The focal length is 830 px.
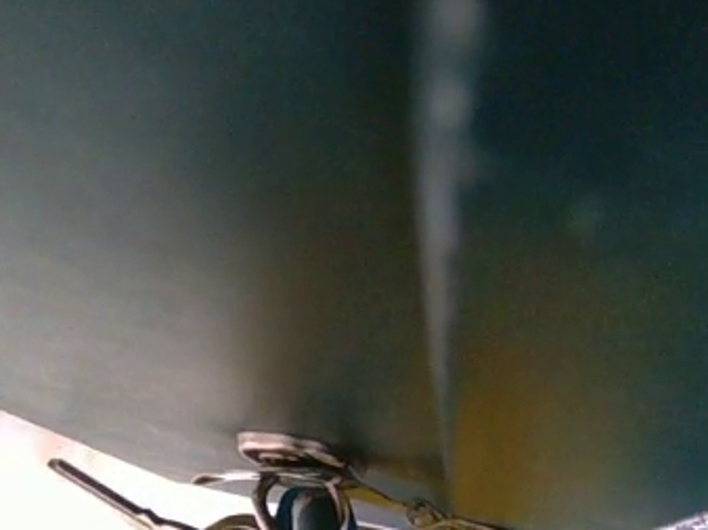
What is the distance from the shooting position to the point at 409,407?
0.08 m

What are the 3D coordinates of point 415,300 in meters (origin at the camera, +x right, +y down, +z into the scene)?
(0.004, 0.003, 0.058)

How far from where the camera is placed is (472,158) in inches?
1.69

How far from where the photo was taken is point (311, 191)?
0.159 ft

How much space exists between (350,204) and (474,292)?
1.2cm

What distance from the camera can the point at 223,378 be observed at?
0.265 ft

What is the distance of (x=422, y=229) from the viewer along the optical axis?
0.05m

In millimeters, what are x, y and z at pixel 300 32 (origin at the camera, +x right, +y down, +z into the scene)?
(-2, -10, 37)

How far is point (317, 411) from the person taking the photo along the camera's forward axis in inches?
3.28

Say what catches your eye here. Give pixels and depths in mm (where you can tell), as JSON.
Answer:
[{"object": "thin metal strip", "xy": [105, 497]}, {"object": "hasp", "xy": [294, 451], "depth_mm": 97}]

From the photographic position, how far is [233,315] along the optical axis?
0.217 feet

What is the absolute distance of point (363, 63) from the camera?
3.8 centimetres
